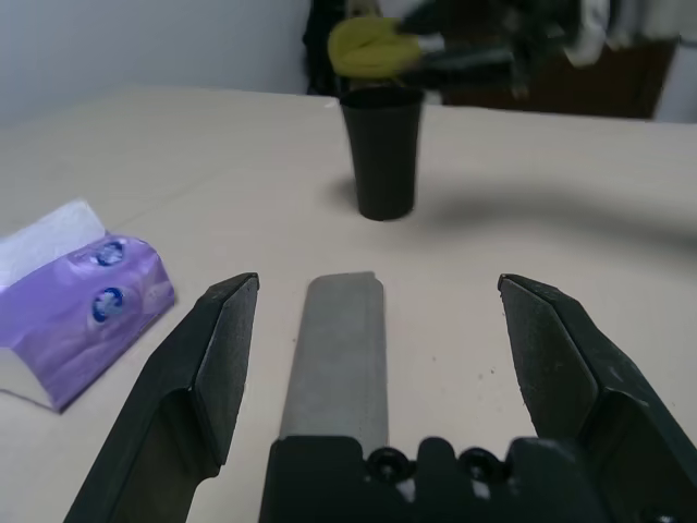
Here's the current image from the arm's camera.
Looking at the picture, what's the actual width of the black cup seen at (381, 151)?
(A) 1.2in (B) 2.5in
B
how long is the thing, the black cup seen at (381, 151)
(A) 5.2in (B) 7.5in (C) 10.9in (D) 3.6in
A
